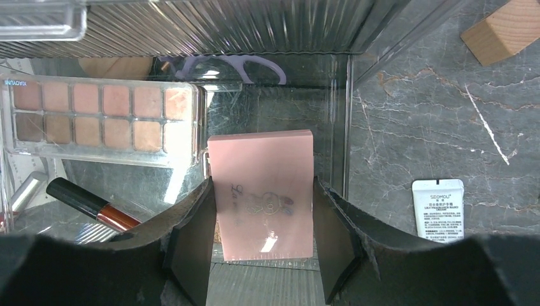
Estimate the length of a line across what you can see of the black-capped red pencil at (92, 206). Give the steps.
Physical size: about 1.3 cm
Edge pixels: (88, 215), (98, 196)
Apparent size = sqrt((98 - 88)^2 + (215 - 196)^2) = 21 px
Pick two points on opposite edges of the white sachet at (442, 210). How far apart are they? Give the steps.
Physical size: about 3.6 cm
Edge pixels: (414, 211), (464, 210)
Apparent size = sqrt((464 - 414)^2 + (211 - 210)^2) = 50 px
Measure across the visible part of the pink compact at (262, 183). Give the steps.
Physical size: about 7.1 cm
Edge pixels: (260, 132), (266, 259)
Apparent size = sqrt((266 - 260)^2 + (259 - 132)^2) = 127 px
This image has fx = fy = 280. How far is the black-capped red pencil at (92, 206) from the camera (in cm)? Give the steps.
Distance = focal length * physical size / apparent size = 280 * 1.3 / 21 = 17.3 cm
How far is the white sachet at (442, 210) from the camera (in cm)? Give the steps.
Distance = focal length * physical size / apparent size = 280 * 3.6 / 50 = 20.2 cm
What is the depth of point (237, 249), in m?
0.15
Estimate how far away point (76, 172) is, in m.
0.25
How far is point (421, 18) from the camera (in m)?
0.21
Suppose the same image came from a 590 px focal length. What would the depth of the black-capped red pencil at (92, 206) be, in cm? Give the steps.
Distance = focal length * physical size / apparent size = 590 * 1.3 / 21 = 36.5 cm
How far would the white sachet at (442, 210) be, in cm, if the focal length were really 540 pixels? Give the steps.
Distance = focal length * physical size / apparent size = 540 * 3.6 / 50 = 38.9 cm
